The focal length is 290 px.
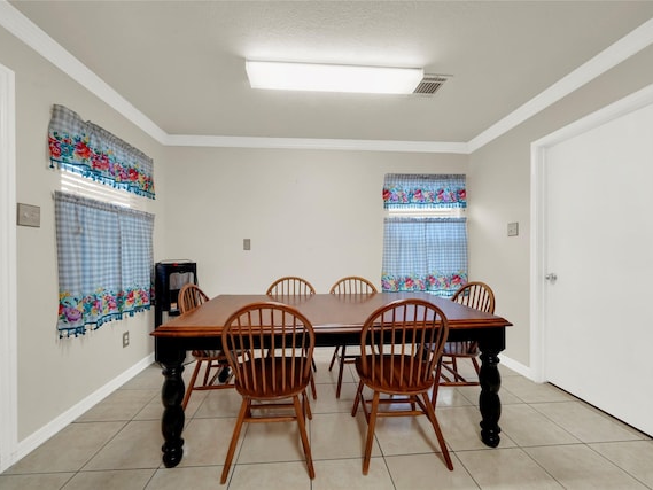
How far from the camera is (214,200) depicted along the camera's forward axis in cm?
328

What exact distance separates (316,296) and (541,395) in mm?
1965

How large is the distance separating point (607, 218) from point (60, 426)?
3.93 m

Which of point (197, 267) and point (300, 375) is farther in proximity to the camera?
point (197, 267)

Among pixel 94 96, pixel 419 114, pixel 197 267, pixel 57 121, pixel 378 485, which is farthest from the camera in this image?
pixel 197 267

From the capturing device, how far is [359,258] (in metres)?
3.45

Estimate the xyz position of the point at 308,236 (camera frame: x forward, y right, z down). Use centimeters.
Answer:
(338, -22, -9)

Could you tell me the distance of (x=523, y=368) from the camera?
265 centimetres

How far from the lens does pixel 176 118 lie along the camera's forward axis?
282 centimetres

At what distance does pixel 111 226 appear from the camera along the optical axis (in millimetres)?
2284

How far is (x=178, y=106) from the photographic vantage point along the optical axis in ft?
8.46

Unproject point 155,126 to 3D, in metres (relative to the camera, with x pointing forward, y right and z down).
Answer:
(2.98, -1.79, -1.24)

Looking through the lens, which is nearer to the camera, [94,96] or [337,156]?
[94,96]

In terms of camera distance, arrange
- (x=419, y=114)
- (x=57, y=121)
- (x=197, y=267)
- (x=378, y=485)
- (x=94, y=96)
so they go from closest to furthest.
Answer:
(x=378, y=485) → (x=57, y=121) → (x=94, y=96) → (x=419, y=114) → (x=197, y=267)

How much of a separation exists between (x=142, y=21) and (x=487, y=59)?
2.17 meters

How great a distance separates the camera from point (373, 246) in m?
3.46

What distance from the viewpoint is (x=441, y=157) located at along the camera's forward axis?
3.53m

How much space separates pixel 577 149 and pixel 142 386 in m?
4.05

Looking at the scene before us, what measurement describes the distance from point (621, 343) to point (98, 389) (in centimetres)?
377

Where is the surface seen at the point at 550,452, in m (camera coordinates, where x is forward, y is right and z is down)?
(1.65, 1.29, 1.20)

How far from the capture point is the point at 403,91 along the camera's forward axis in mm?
2195

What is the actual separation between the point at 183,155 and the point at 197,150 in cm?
17

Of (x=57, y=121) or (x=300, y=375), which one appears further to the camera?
(x=57, y=121)
